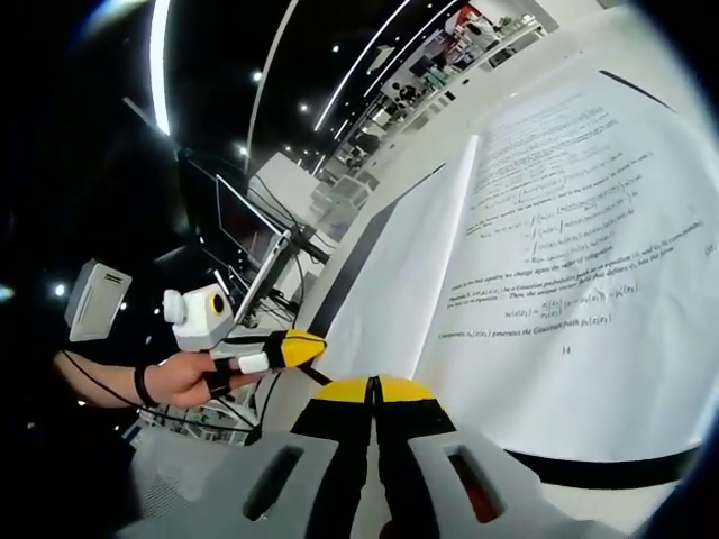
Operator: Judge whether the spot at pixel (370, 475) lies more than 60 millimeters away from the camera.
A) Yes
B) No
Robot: A
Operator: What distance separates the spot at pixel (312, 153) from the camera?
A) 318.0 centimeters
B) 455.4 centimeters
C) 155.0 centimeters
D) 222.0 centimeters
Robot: B
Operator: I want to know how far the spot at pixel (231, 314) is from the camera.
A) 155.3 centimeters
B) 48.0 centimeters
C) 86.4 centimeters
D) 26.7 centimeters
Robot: D
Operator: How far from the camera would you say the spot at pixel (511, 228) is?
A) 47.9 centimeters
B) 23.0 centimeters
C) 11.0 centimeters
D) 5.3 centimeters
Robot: C
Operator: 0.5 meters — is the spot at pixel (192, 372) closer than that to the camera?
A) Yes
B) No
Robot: A
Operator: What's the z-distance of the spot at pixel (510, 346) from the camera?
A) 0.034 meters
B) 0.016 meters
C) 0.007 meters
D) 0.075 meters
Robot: D
